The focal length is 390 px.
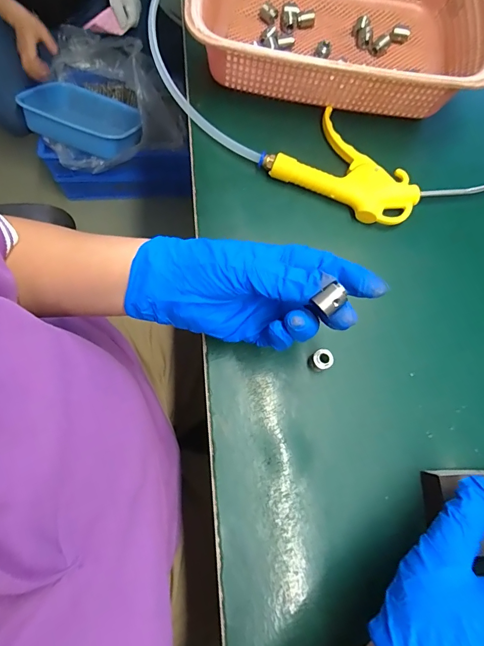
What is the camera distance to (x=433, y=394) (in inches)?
13.11

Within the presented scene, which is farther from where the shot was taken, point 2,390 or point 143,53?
point 143,53

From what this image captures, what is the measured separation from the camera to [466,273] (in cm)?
37.1

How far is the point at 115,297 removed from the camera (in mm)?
286

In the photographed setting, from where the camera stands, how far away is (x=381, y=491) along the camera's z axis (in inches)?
12.14

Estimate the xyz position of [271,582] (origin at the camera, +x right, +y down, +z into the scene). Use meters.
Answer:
(0.019, 0.174, 0.285)

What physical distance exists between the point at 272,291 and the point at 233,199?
158 mm

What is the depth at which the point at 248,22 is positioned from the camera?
1.375 feet

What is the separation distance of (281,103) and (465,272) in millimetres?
246

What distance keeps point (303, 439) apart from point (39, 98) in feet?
3.77

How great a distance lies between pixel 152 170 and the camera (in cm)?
110.9

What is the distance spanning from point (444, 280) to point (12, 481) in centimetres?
36.3

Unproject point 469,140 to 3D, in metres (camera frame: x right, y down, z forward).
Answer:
(0.226, -0.183, 0.389)

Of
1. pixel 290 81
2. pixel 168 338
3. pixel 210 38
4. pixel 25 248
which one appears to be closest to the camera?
pixel 25 248

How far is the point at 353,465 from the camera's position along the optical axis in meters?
0.31

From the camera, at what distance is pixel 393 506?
0.30 meters

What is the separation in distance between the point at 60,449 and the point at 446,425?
0.924 ft

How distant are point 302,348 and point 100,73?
110.1 centimetres

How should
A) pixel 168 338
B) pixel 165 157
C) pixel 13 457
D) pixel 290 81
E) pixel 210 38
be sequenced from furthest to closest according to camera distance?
pixel 165 157, pixel 168 338, pixel 290 81, pixel 210 38, pixel 13 457

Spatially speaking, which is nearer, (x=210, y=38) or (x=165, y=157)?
(x=210, y=38)

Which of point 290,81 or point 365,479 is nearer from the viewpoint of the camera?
point 365,479

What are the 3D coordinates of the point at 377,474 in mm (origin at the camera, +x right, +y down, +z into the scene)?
(101, 112, 312)

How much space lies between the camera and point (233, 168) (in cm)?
36.8
